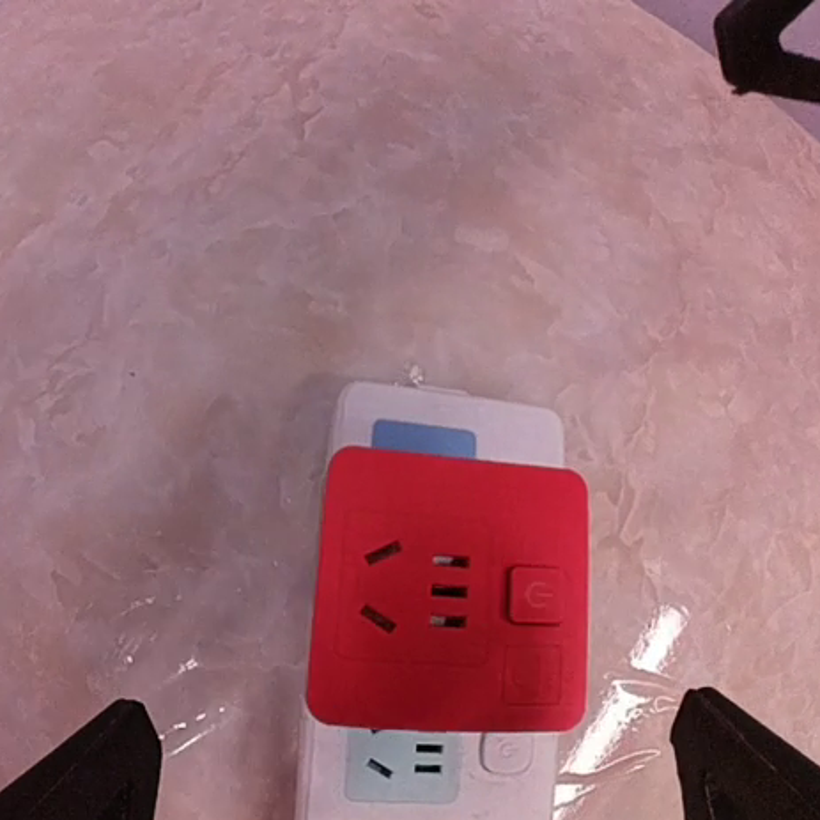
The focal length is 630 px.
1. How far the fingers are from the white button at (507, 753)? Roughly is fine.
9 cm.
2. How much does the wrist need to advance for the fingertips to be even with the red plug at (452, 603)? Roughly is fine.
3 cm.
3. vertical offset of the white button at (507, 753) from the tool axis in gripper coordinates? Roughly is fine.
Down 7 cm.
